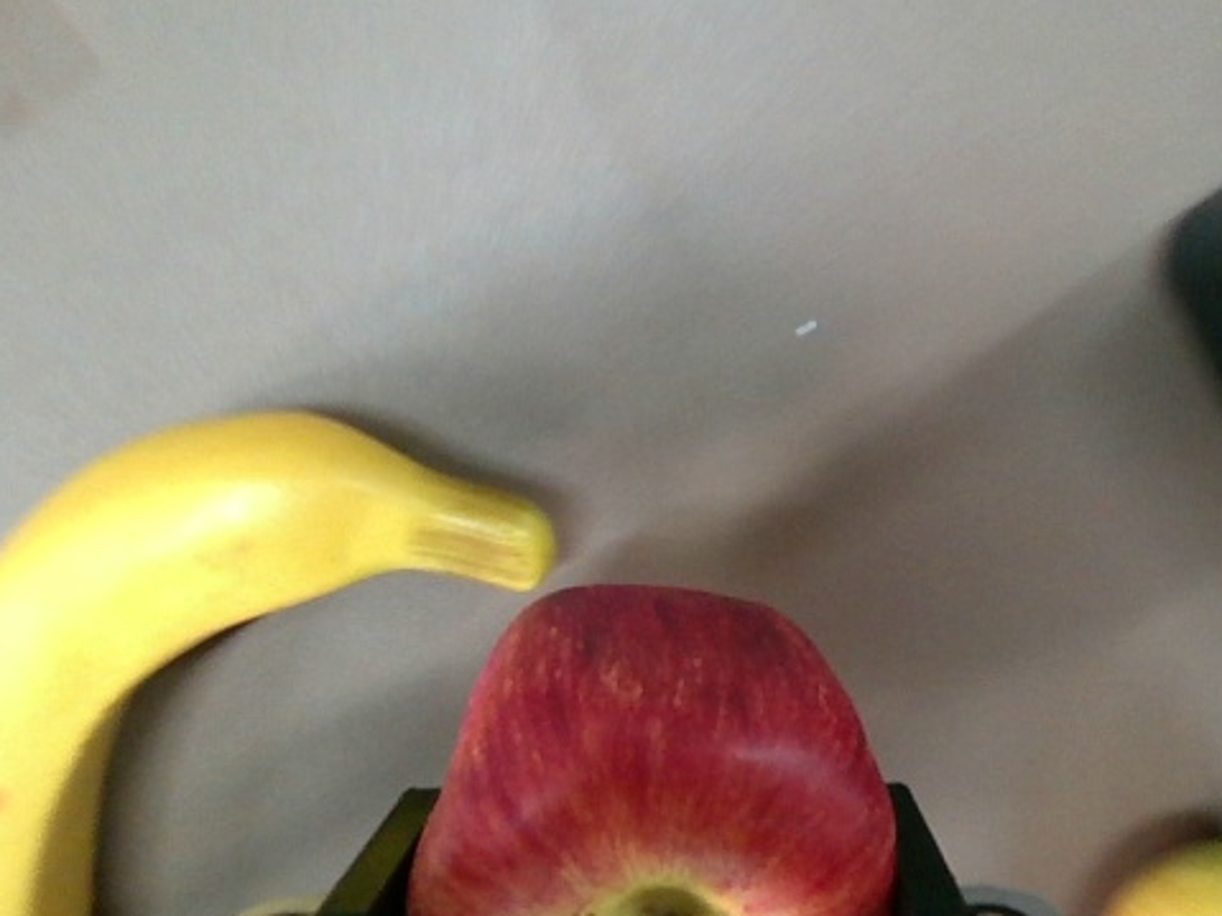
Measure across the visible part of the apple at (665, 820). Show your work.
Physical span ≈ 5.8 cm
Edge pixels: (427, 820), (894, 820)
Span in the image = 894 - 427 = 467 px
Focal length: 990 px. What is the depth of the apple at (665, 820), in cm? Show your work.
Depth = focal length · physical span / span in the image = 990 · 5.8 / 467 = 12.3 cm
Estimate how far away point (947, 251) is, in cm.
20.2
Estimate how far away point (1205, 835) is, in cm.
23.6
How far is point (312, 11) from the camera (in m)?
0.183
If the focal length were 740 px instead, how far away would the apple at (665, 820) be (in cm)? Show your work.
Depth = focal length · physical span / span in the image = 740 · 5.8 / 467 = 9.2 cm
